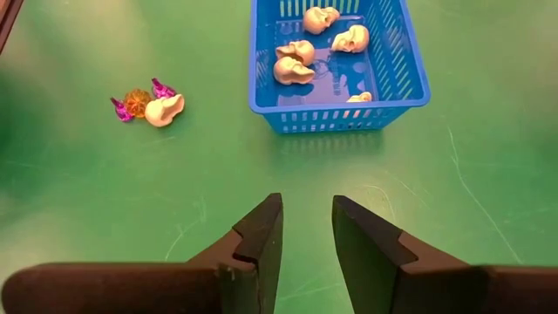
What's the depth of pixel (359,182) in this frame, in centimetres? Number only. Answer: 21.6
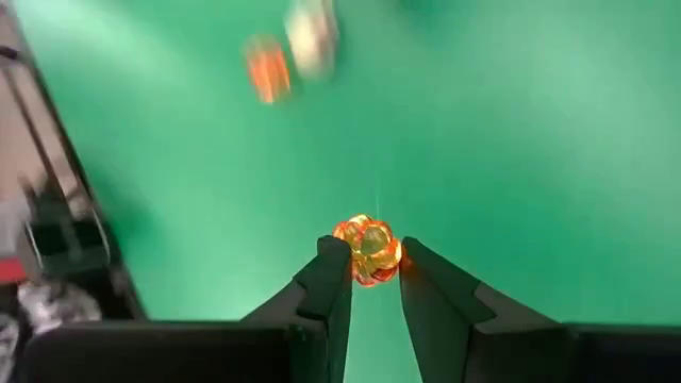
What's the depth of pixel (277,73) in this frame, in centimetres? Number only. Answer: 19.8
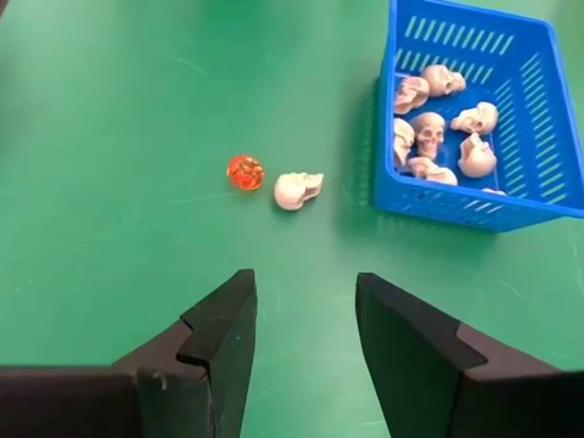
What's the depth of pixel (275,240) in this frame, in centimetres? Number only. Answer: 24.4
